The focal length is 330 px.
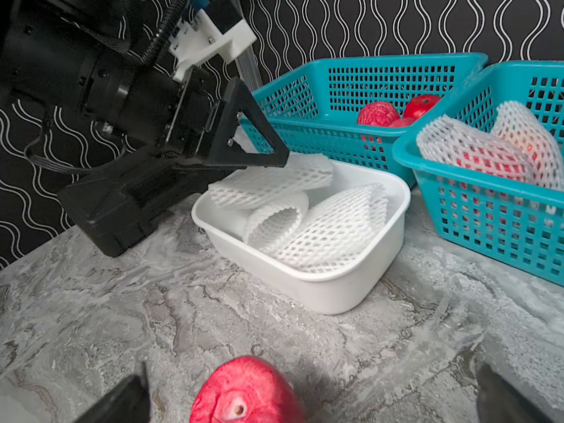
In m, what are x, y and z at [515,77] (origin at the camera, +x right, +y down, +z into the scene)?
(0.293, -0.156, 0.385)

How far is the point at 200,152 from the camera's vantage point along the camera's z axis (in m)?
0.28

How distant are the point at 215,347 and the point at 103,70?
242 millimetres

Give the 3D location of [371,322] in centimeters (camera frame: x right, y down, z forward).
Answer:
(8.3, 9.4, 29.9)

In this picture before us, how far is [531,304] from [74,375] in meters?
0.43

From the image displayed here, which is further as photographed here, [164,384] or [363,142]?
[363,142]

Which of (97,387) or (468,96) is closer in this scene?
(97,387)

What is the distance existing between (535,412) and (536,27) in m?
0.53

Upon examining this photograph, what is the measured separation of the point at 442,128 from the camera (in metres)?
0.29

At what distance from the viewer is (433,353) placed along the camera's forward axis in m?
0.26

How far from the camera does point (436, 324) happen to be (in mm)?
278

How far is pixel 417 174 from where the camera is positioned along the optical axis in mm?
297

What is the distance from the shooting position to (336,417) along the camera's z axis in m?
0.25

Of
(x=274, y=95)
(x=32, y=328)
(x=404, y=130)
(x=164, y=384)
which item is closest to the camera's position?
(x=164, y=384)

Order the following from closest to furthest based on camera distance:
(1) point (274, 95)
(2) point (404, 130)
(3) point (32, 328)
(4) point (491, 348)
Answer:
(4) point (491, 348), (2) point (404, 130), (3) point (32, 328), (1) point (274, 95)

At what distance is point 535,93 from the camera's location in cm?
37.6

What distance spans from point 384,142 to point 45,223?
0.62 meters

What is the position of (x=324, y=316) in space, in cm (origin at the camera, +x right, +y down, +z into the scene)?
(4.2, 9.4, 31.9)

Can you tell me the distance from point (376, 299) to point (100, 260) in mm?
398

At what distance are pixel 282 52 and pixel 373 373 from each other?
2.264ft

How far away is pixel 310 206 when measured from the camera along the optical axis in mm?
397

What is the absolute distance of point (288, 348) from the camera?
30.4cm

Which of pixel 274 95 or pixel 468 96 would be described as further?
pixel 274 95
